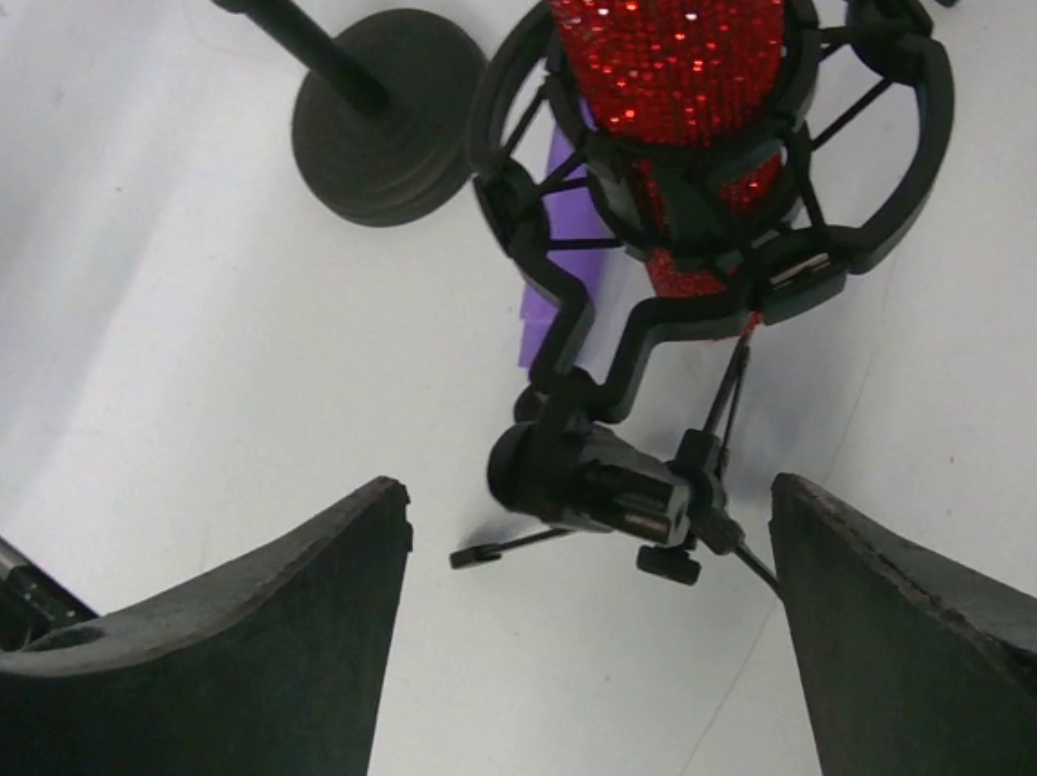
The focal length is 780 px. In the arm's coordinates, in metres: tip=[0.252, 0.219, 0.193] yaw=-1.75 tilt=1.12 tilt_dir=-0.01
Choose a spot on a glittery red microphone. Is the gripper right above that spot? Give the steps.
Glittery red microphone: at (666, 28)
Where the gripper would land: (588, 492)
Error right in the picture ≈ 0.026 m
Error up in the picture ≈ 0.068 m
Picture right, in the arm's axes = (cos(yaw), sin(yaw)) = (cos(-1.75), sin(-1.75)) = (-0.178, -0.984)
Picture up, in the arm's axes = (-sin(yaw), cos(yaw)) = (0.984, -0.178)
Move = error right × picture right + error up × picture up = 0.026 × (-0.178, -0.984) + 0.068 × (0.984, -0.178) = (0.062, -0.038) m
Target = tip + move = (0.252, 0.219) + (0.062, -0.038) = (0.314, 0.181) m
Length of the move = √(0.062² + (-0.038)²) = 0.073 m
Lined up (within 0.02 m)? 0.073 ≥ 0.02, so no
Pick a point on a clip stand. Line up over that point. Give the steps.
Clip stand: at (390, 87)
Where the gripper would land: (588, 492)
Error right in the picture ≈ -0.150 m
Error up in the picture ≈ 0.211 m
Picture right, in the arm's axes = (cos(yaw), sin(yaw)) = (cos(-1.75), sin(-1.75)) = (-0.178, -0.984)
Picture up, in the arm's axes = (-sin(yaw), cos(yaw)) = (0.984, -0.178)
Move = error right × picture right + error up × picture up = -0.150 × (-0.178, -0.984) + 0.211 × (0.984, -0.178) = (0.234, 0.110) m
Target = tip + move = (0.252, 0.219) + (0.234, 0.110) = (0.486, 0.329) m
Length of the move = √(0.234² + 0.110²) = 0.259 m
Lined up already (within 0.02 m)? 0.259 ≥ 0.02, so no
